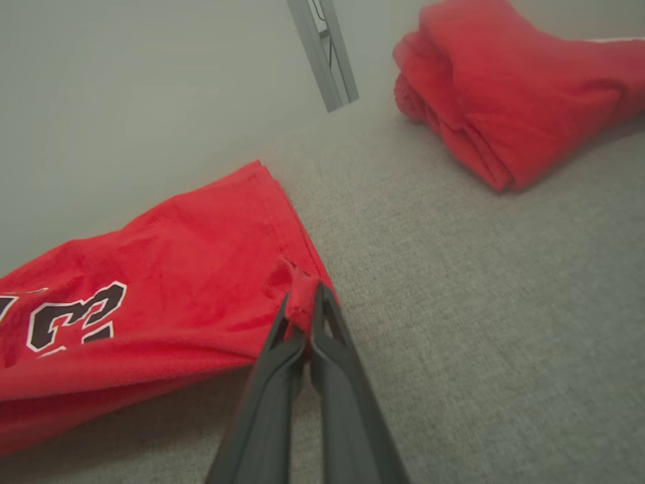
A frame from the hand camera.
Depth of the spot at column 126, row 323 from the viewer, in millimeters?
195 millimeters
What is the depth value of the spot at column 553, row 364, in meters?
0.120 meters
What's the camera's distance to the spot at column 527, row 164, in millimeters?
176 millimeters
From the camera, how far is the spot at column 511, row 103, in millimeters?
179 millimeters
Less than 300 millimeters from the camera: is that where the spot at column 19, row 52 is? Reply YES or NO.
NO
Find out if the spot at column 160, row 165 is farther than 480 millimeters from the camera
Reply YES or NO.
YES
